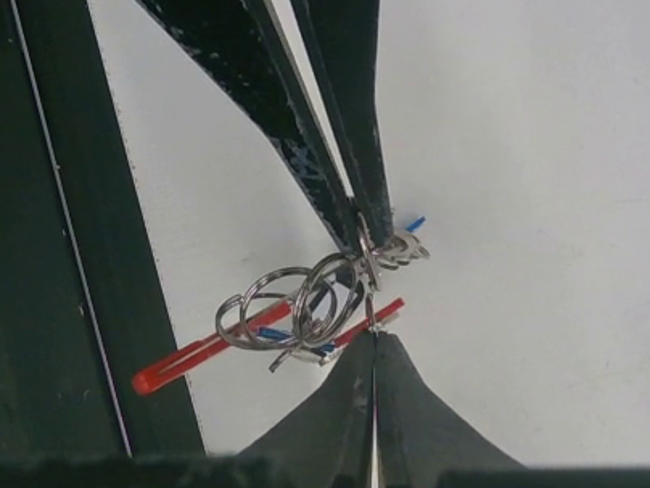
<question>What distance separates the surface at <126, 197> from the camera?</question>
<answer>33.2 centimetres.</answer>
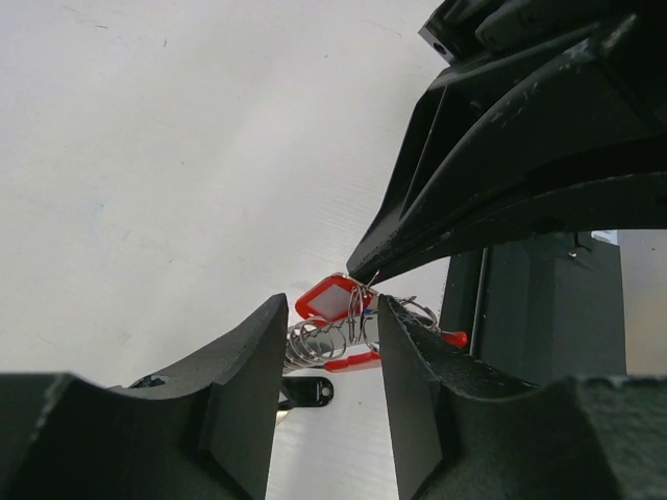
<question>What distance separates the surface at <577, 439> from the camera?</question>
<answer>3.4 centimetres.</answer>
